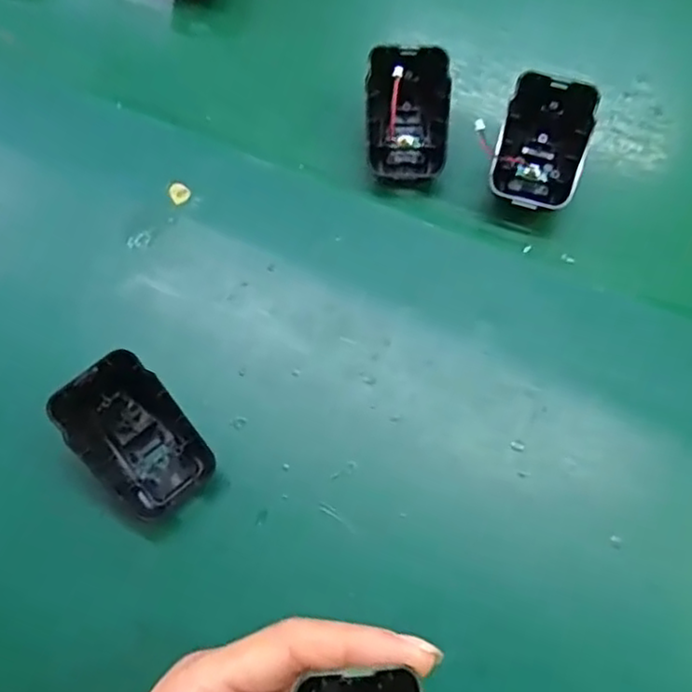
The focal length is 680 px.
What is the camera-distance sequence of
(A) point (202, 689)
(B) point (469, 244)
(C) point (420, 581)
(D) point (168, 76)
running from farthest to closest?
(D) point (168, 76)
(B) point (469, 244)
(C) point (420, 581)
(A) point (202, 689)

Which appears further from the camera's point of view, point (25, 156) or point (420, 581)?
point (25, 156)

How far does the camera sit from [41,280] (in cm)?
35.6

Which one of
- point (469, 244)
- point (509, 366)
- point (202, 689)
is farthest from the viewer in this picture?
point (469, 244)

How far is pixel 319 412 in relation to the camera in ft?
1.055

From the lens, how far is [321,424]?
31.9cm

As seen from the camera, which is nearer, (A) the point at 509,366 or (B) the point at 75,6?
(A) the point at 509,366

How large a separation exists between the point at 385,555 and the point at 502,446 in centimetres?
7.3

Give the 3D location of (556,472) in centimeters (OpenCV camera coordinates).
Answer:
(9.5, 5.7, 30.8)

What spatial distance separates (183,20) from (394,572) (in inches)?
14.27

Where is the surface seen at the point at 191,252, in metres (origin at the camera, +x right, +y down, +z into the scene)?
(-0.081, -0.049, 0.356)

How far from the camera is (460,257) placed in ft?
1.171

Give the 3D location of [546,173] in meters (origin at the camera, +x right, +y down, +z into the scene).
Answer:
(0.107, -0.093, 0.365)

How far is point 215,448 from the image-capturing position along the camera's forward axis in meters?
0.314

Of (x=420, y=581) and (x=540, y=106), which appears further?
(x=540, y=106)

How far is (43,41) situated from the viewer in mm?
426

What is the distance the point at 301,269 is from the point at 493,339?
0.341ft

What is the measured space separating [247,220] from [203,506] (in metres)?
0.151

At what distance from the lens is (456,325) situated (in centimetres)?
33.9

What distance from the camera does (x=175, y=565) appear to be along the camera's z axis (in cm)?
30.2

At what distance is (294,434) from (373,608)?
84 millimetres

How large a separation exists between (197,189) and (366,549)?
0.210m

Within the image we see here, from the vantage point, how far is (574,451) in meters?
0.312
